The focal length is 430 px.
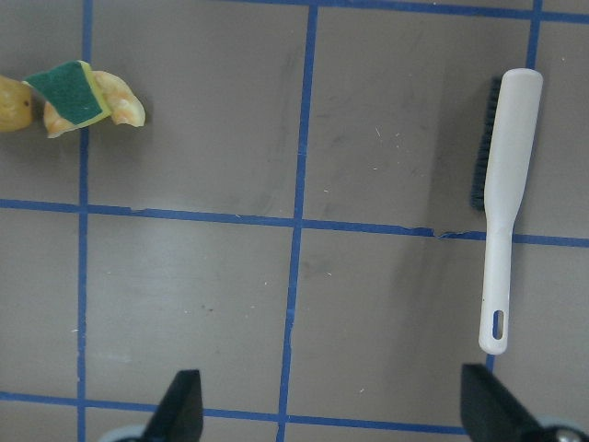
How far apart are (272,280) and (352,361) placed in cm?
13.5

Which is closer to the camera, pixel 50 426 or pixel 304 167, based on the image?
pixel 304 167

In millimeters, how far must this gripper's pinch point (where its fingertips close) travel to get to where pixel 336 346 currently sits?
354

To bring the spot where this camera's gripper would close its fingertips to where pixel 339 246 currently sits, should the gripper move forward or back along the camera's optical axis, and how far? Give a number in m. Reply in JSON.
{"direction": "forward", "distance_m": 0.325}

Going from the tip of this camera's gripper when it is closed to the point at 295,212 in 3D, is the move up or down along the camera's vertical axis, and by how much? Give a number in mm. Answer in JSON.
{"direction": "up", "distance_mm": 69}

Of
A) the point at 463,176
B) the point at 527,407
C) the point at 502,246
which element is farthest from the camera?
the point at 527,407

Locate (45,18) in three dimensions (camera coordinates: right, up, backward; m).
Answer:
(-0.271, 0.221, -0.460)

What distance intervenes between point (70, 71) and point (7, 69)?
0.12 meters

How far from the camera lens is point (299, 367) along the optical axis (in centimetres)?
50.6

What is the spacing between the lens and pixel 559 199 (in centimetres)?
47.2

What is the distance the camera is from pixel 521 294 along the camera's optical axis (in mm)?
489

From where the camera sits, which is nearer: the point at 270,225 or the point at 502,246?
the point at 502,246

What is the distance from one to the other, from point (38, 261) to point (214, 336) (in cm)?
22.3

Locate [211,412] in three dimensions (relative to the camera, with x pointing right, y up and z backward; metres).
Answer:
(-0.102, -0.230, -0.517)

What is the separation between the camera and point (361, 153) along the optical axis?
47.0 cm

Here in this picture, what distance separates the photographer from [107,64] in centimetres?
46.5

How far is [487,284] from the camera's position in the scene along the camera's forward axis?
1.434 feet

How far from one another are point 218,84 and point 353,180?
0.18 m

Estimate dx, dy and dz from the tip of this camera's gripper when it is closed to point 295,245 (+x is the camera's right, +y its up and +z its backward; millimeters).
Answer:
(-12, 32, -325)

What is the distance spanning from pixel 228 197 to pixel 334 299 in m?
0.17

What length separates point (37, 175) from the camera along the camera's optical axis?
482 mm

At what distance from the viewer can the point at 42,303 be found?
50.1 cm

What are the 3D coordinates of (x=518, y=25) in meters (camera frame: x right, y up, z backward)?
(0.235, 0.208, -0.448)

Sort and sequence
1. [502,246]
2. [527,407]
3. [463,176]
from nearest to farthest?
1. [502,246]
2. [463,176]
3. [527,407]

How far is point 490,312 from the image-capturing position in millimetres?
434

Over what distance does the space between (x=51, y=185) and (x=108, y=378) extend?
236mm
